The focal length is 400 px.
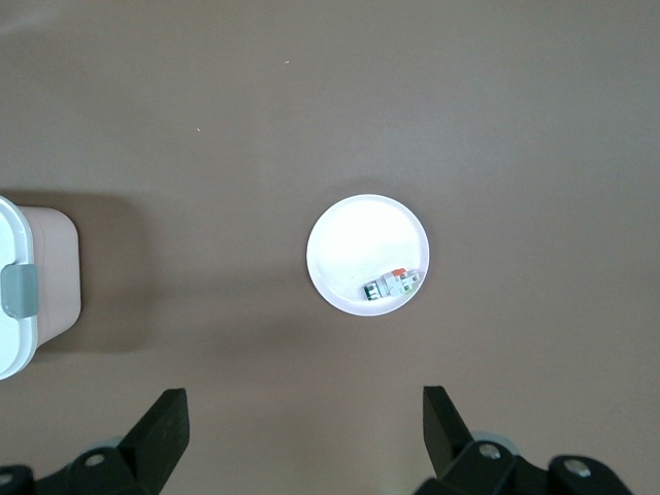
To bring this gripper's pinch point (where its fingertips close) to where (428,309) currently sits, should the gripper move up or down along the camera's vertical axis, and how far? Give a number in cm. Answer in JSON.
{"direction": "down", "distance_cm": 3.6}

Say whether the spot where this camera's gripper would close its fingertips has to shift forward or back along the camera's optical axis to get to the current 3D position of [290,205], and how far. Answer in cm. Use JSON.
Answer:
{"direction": "forward", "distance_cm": 45.1}

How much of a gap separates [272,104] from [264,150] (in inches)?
2.70

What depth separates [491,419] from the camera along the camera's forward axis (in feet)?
2.113

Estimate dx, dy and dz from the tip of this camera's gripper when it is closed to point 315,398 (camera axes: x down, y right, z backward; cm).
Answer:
(18.3, -1.8, -48.3)

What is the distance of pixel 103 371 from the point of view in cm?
65.0

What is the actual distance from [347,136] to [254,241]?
21.5cm

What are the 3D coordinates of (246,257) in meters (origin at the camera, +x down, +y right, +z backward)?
(0.013, -0.134, -0.625)

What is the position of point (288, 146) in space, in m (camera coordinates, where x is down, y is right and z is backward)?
(-0.155, -0.067, -0.605)

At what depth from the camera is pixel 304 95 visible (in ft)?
1.958

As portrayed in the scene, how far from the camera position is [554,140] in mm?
595

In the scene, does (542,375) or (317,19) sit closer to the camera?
(317,19)

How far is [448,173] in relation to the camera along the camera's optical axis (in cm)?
60.4

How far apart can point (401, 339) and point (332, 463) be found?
0.240m

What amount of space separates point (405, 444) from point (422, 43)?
0.628 meters

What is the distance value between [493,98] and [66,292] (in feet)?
2.279

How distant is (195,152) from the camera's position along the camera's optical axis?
24.01 inches

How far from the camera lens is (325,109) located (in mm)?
598

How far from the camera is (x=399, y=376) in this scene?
639mm

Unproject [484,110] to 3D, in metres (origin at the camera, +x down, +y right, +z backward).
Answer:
(-0.207, 0.226, -0.593)

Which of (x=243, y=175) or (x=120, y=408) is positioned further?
(x=120, y=408)

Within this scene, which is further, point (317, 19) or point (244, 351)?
point (244, 351)

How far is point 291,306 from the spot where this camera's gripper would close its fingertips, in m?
0.472

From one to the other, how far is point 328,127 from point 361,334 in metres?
0.325

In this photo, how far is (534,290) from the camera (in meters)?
0.620
